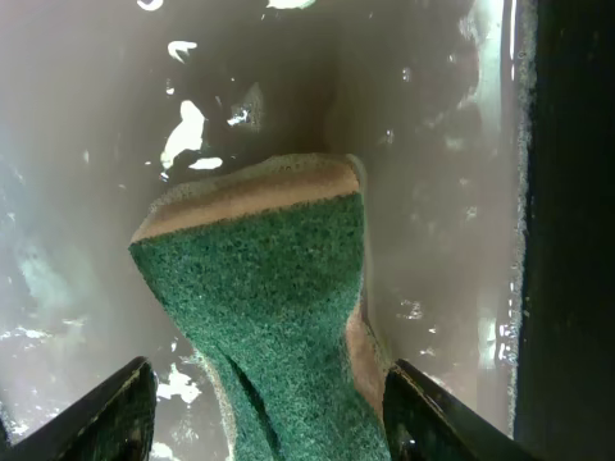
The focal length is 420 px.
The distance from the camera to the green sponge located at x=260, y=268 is 8.5cm.
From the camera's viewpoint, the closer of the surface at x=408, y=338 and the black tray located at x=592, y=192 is the black tray located at x=592, y=192.
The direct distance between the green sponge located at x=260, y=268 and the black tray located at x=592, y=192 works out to 7.5cm.
